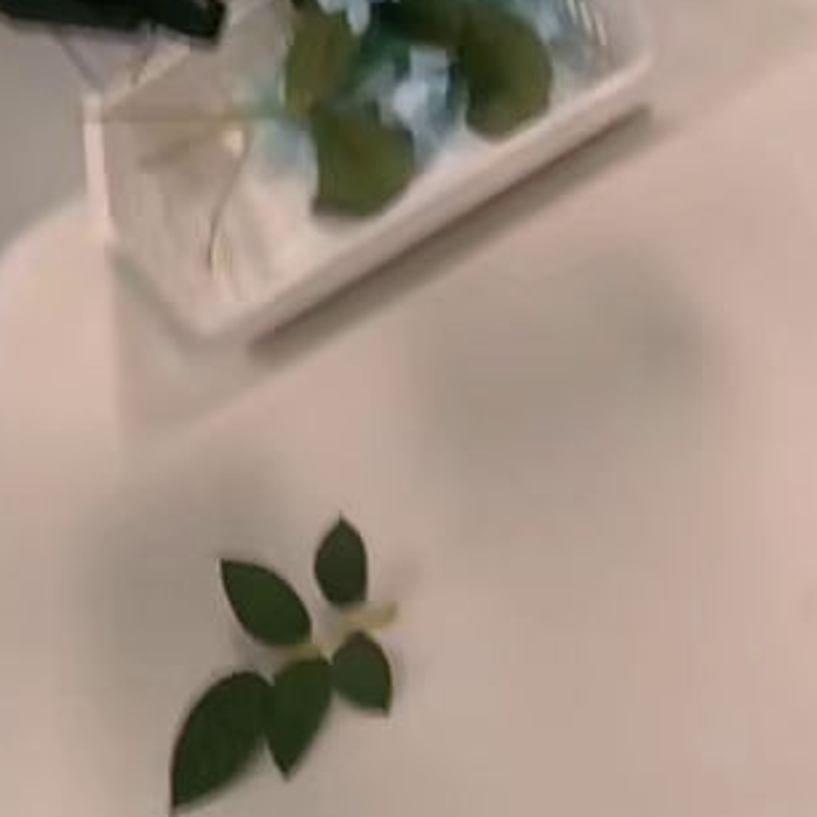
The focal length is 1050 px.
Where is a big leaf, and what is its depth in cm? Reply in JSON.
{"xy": [356, 161], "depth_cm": 73.5}
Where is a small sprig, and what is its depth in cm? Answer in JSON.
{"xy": [230, 724], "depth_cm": 48.5}
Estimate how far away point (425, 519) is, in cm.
52.5
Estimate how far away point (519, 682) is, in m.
0.440
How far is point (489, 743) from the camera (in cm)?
42.7
